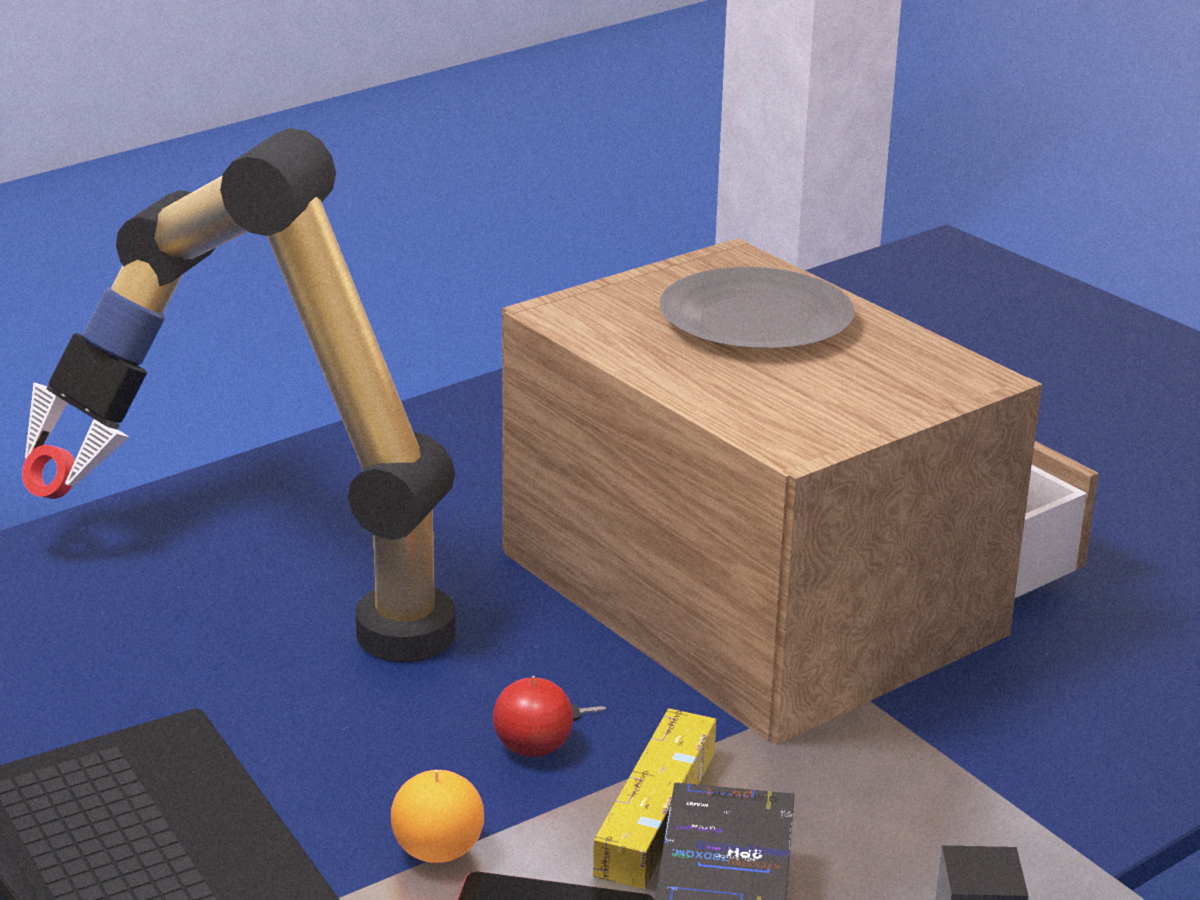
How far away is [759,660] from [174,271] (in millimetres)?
688

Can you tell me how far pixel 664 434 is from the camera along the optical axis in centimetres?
194.6

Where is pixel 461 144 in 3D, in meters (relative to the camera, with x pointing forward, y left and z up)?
(5.161, 0.328, 0.722)

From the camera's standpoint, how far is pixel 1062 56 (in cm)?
584.0

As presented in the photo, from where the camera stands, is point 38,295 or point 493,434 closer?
point 493,434

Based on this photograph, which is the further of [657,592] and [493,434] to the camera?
[493,434]

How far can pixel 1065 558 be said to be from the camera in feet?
7.123

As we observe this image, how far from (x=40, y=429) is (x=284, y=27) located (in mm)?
3256

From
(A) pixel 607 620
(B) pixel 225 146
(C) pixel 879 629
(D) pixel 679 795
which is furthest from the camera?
(B) pixel 225 146

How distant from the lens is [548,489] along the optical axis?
212.7 cm

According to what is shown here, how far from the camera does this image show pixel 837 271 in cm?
288.4

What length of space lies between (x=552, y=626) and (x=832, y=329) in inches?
15.48

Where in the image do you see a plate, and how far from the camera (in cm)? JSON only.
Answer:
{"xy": [756, 307], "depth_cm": 211.3}

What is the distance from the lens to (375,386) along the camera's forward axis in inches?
77.02

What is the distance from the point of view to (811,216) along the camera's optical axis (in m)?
4.174

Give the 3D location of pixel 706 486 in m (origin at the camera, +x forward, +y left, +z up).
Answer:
(1.917, -0.094, -0.032)

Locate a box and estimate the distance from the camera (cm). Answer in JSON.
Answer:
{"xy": [650, 797], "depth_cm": 181.3}

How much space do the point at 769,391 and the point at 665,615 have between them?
23.4cm

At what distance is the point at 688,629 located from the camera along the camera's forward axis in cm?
200.2
